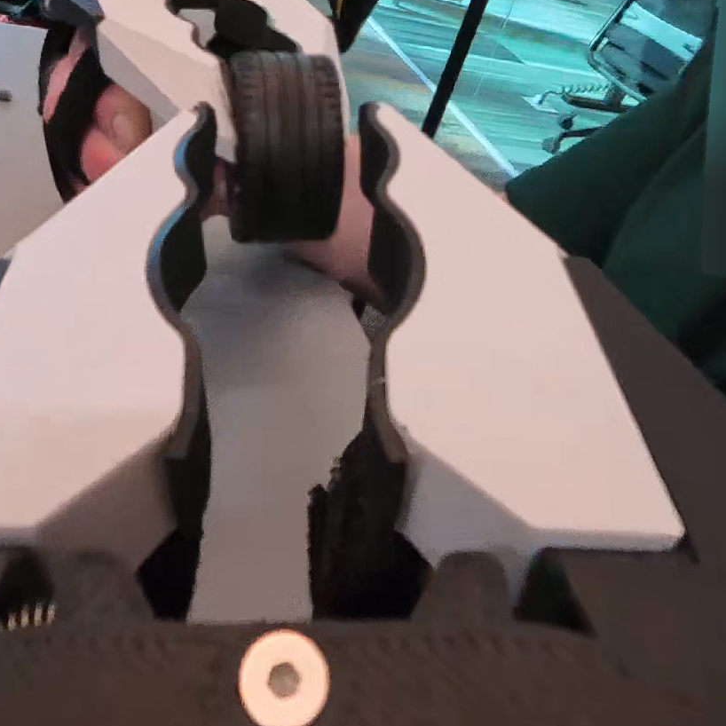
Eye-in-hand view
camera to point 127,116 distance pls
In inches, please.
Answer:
7.8 inches.
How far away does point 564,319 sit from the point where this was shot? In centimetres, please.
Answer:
8.8 centimetres.
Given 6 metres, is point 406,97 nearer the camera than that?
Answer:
Yes.
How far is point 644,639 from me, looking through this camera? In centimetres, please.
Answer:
6.4 centimetres.
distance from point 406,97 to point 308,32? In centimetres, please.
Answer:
293.5 centimetres.
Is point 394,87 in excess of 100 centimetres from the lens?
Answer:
Yes.
